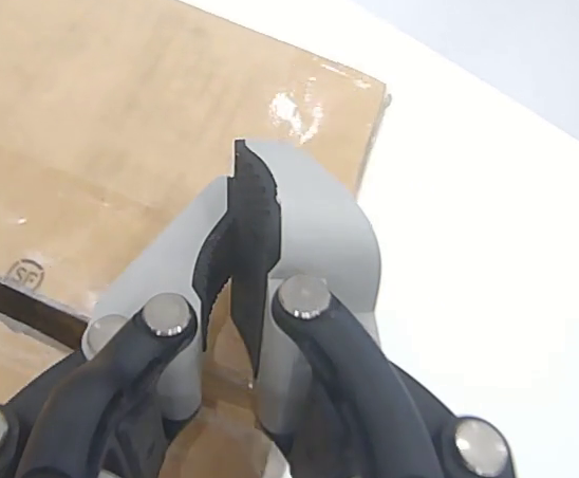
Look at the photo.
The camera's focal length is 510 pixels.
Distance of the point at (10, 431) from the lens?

70 millimetres

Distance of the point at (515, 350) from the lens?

346 millimetres

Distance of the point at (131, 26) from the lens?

170 millimetres

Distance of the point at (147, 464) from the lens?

84 millimetres

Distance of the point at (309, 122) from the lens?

170 millimetres

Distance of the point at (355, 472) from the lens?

71 millimetres

